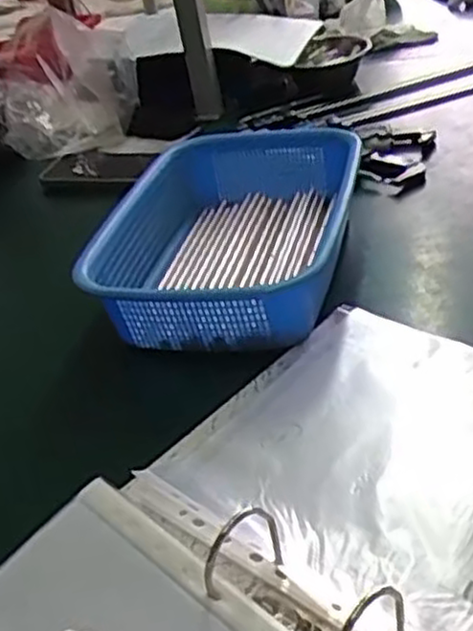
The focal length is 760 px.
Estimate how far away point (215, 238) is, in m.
0.648
